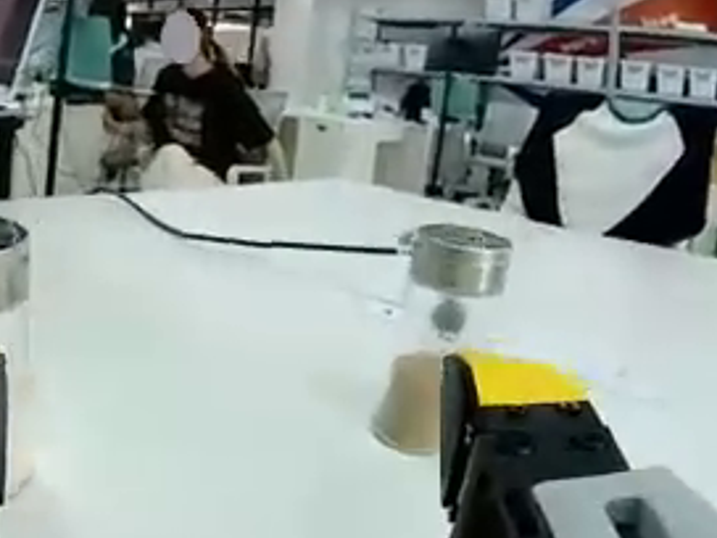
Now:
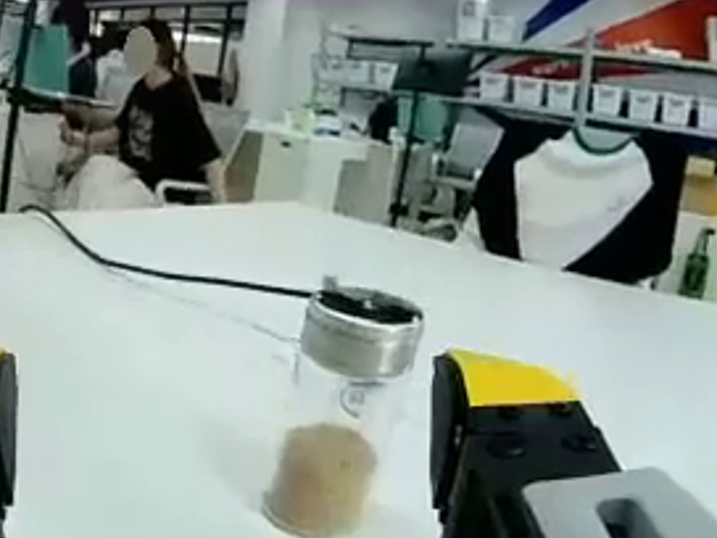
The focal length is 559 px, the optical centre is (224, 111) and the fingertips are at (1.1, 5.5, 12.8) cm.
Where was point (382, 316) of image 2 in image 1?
[480, 243]
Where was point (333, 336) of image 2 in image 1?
[441, 259]
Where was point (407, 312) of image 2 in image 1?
[499, 240]
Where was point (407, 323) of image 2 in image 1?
[500, 248]
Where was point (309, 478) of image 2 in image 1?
[418, 399]
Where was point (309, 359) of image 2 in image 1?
[418, 285]
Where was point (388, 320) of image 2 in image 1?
[485, 246]
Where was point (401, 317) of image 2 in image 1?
[495, 244]
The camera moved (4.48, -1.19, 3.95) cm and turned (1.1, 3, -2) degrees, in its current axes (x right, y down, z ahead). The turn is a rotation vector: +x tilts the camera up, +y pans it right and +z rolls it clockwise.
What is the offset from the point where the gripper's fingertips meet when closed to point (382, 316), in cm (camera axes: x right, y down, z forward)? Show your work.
Same point in image 1: (480, 243)
Lens distortion: too large to triangulate
Estimated depth ~ 22.3 cm
Right of the camera ~ 6.9 cm
Down from the camera ~ 8.9 cm
From the fingertips = (right, down, depth) - fingertips = (6.9, 8.9, 22.3) - (1.1, 5.5, 12.8) = (5.8, 3.4, 9.5) cm
Would closing now pinch that exact spot? no
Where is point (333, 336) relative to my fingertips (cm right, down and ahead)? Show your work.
Same point in image 1: (441, 259)
Lens distortion: too large to triangulate
Estimated depth ~ 21.8 cm
Right of the camera ~ 4.6 cm
Down from the camera ~ 9.5 cm
From the fingertips = (right, down, depth) - fingertips = (4.6, 9.5, 21.8) - (1.1, 5.5, 12.8) = (3.5, 4.0, 9.0) cm
Would closing now pinch that exact spot? no
